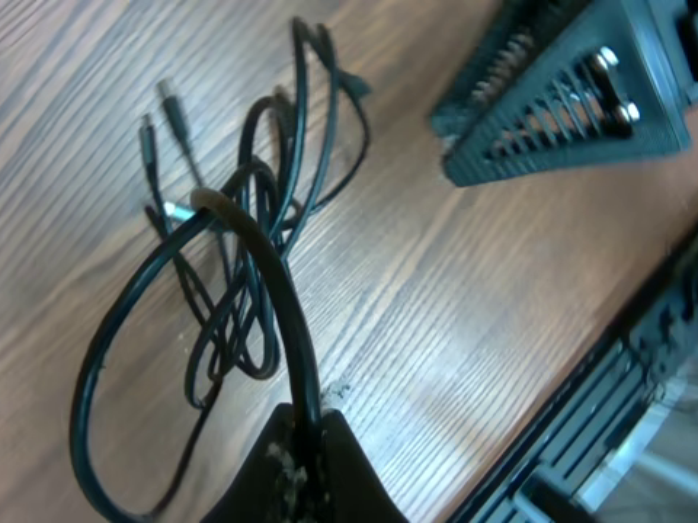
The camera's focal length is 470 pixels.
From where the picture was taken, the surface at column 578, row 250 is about 0.44 m away.
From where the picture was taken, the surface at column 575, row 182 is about 0.43 m away.
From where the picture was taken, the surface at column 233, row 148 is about 0.33 m away.
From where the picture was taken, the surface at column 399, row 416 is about 0.40 m away.
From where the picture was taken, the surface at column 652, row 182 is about 0.46 m away.
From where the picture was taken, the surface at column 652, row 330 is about 0.44 m away.
